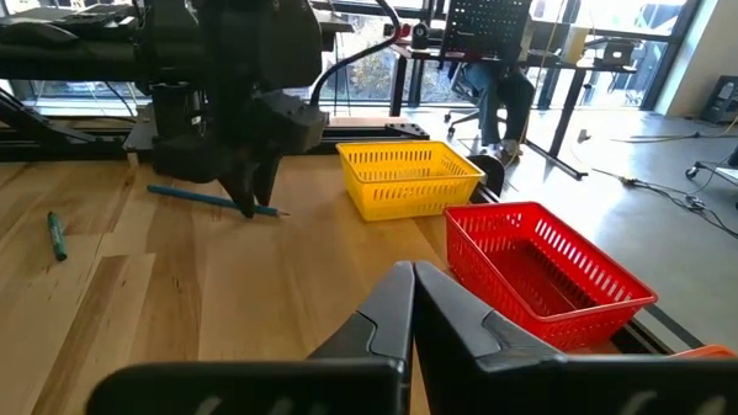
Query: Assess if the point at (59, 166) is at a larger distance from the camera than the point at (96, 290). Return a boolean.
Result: True
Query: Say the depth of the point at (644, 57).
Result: Approximately 4.42 m.
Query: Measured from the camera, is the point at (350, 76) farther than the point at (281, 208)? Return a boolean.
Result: True
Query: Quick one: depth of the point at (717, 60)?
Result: Approximately 4.35 m.
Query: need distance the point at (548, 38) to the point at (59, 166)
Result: Approximately 2.53 m.
